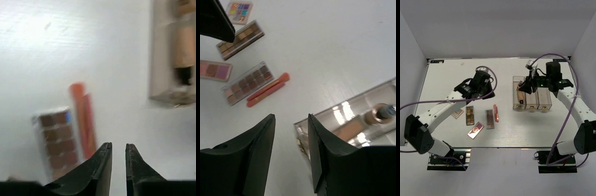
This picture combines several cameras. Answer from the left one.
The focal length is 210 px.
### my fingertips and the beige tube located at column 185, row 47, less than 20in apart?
yes

